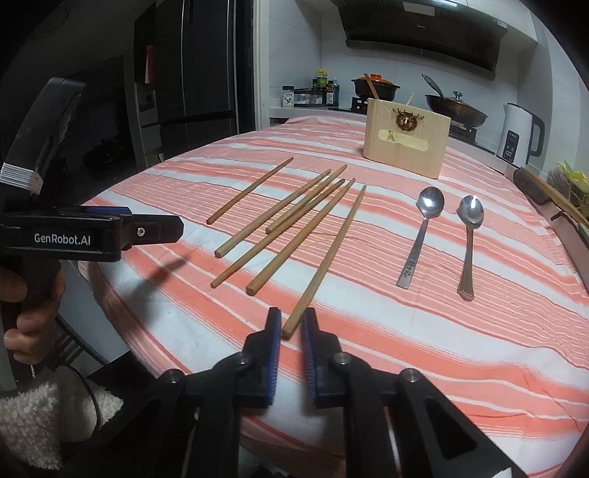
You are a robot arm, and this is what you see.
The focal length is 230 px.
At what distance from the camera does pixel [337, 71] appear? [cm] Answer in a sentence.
The camera is separated from pixel [337, 71] by 106.4 cm.
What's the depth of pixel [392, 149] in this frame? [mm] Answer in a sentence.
Pixel [392, 149] is at a depth of 358 mm.
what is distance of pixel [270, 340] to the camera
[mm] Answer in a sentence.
From the lens, pixel [270, 340] is about 95 mm away.
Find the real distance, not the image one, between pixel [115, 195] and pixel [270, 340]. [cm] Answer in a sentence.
A string stretched from pixel [115, 195] to pixel [270, 340] would measure 38.4 cm.
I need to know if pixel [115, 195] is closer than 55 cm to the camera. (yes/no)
Yes.
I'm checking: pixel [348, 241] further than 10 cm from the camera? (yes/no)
Yes.
